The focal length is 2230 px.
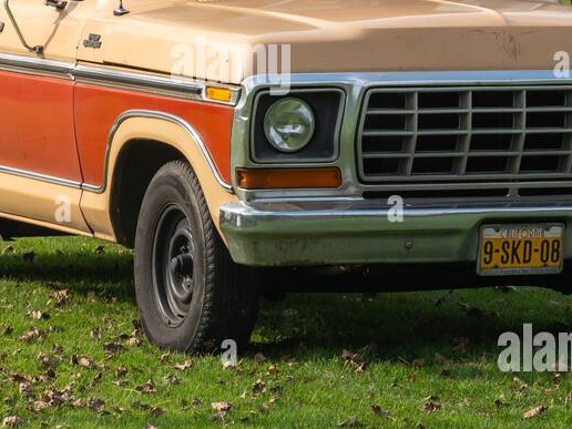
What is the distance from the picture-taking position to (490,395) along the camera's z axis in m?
9.49

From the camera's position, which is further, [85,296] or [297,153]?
[85,296]

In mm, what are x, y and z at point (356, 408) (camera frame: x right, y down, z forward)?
(288, 794, 9209)

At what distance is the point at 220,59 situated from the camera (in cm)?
953

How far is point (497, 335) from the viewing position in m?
11.1

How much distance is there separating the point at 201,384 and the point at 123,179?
56.1 inches

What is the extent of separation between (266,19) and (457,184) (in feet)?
3.63

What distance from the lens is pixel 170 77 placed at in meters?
9.93

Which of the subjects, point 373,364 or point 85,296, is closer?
point 373,364

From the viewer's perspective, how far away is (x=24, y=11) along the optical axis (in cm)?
1128

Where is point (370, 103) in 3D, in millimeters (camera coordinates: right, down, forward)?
(359, -470, 9469)

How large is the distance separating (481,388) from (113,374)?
5.32 ft

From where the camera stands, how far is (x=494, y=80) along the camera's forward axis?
9.60 meters

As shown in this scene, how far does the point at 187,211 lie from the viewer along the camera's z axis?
9985mm

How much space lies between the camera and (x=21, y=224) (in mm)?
11904

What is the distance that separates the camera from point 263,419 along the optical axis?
8974 mm

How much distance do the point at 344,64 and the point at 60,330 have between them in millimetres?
2498

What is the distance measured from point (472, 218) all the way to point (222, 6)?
161 centimetres

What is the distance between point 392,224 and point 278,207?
0.50m

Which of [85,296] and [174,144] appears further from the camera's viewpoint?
[85,296]

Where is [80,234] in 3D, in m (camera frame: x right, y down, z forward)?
(-1.01, 0.10, 11.01)
